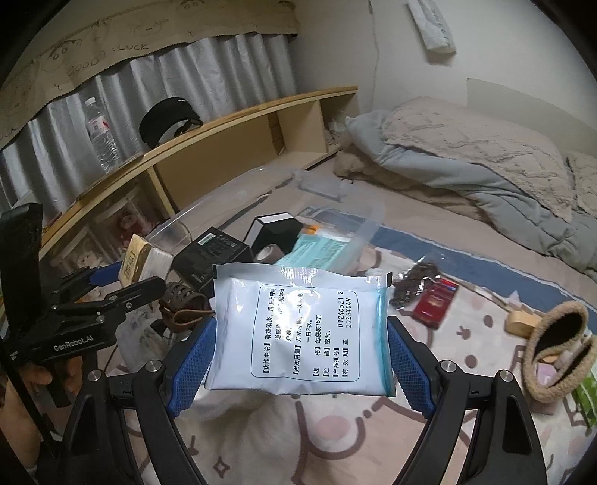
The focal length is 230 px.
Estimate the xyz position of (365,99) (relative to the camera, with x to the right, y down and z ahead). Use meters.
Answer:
(0.332, -0.802, 0.940)

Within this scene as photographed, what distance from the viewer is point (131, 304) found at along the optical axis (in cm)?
13.3

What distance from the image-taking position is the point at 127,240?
1.805 feet

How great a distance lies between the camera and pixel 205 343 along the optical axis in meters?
0.090

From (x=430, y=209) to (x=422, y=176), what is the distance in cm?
10.2

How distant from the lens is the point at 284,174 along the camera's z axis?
1.358 feet

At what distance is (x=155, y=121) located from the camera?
0.435 metres

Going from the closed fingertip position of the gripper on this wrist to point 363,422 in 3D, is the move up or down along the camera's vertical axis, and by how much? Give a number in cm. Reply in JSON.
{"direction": "down", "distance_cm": 19.3}

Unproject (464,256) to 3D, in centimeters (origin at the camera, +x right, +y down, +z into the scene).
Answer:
(37.2, 0.0, 42.7)

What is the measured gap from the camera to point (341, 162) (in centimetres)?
75.9

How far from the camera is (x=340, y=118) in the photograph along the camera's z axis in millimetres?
1087

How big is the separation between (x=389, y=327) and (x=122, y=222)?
0.733 m

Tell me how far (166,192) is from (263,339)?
84.1 cm

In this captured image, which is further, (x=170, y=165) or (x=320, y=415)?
(x=170, y=165)

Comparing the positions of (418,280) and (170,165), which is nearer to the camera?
(418,280)

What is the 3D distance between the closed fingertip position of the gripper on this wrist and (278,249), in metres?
0.228

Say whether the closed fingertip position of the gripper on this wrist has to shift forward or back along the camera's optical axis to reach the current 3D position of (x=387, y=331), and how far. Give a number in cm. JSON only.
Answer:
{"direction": "back", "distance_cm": 2.9}

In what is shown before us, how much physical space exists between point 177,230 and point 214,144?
2.064 ft

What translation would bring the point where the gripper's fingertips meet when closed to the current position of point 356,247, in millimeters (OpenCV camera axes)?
(63, -47, 131)

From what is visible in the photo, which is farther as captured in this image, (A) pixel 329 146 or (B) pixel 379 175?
(A) pixel 329 146

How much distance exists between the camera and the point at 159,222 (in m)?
0.594

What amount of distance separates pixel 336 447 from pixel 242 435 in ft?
0.447

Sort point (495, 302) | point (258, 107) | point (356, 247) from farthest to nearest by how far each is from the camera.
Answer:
point (258, 107) → point (495, 302) → point (356, 247)

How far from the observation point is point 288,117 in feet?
3.018

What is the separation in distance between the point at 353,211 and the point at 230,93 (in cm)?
84.7

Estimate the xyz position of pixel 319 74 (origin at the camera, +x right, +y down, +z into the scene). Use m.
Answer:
(0.102, -1.004, 0.972)

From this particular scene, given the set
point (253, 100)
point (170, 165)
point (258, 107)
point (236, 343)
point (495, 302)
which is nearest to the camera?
point (236, 343)
